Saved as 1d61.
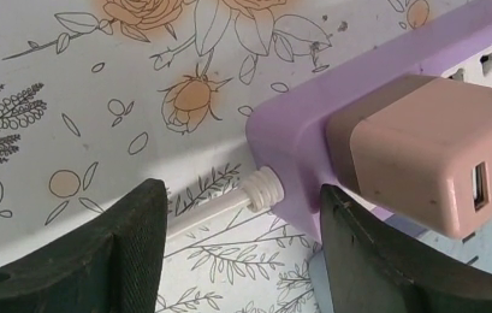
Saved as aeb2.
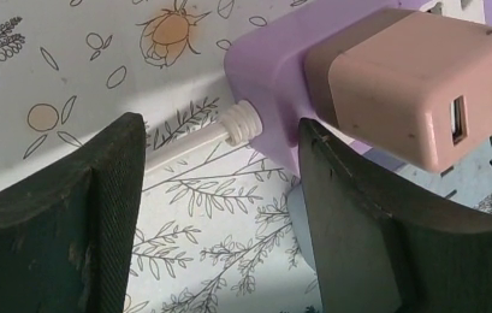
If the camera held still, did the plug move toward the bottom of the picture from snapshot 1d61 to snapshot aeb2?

No.

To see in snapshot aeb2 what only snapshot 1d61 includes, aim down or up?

Up.

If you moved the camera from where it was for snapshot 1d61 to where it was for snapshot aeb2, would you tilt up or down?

Down.

